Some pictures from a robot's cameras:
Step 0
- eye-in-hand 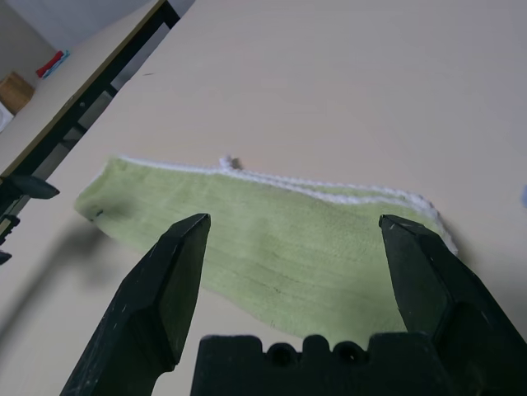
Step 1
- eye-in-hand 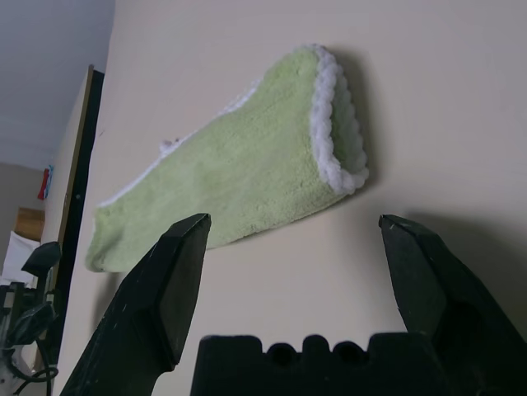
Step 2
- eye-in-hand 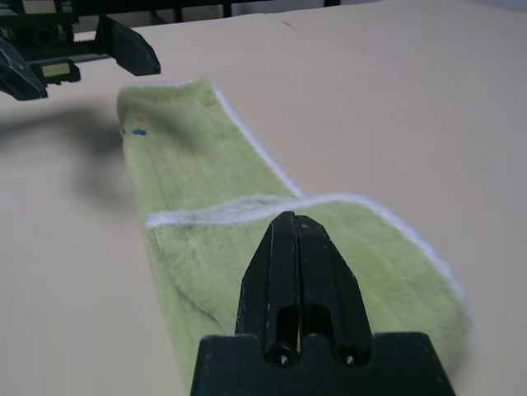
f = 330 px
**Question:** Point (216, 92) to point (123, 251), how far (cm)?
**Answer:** 22.9 centimeters

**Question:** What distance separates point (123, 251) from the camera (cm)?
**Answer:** 22.4 centimeters

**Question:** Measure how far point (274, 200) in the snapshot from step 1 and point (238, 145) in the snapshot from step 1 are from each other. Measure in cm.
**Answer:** 6.2 centimeters

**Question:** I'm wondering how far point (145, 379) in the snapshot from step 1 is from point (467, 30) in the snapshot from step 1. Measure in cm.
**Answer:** 17.9 centimeters

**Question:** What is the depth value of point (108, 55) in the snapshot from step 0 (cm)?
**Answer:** 132.0 centimeters

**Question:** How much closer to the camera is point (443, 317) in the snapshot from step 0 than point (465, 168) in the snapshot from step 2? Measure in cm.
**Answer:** 23.4 centimeters

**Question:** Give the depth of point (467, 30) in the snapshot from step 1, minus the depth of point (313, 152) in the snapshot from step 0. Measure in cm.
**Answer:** -16.8 centimeters

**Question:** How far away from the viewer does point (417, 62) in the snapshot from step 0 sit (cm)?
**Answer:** 30.6 centimeters

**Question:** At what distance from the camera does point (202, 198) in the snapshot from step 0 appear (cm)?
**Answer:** 33.3 centimeters

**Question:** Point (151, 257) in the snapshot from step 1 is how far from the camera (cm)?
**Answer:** 9.1 centimeters

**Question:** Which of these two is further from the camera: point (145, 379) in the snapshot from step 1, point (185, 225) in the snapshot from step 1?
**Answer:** Point (185, 225) in the snapshot from step 1

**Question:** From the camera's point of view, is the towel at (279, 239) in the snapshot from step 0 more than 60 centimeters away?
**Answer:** No

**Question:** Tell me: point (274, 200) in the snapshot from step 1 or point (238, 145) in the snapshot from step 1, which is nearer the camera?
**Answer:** Point (274, 200) in the snapshot from step 1

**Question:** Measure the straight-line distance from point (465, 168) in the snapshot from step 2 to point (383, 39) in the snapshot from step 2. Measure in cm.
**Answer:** 38.1 centimeters

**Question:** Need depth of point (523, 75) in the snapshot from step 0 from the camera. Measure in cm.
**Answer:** 23.8 centimeters

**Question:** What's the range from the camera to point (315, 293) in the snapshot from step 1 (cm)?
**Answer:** 18.2 centimeters

